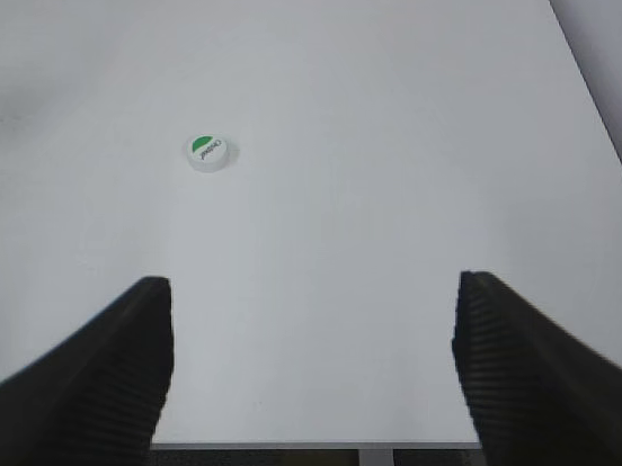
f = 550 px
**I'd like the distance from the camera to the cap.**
425 mm

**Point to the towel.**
Towel not visible

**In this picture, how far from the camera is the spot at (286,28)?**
530 mm

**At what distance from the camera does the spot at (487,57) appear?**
527 mm

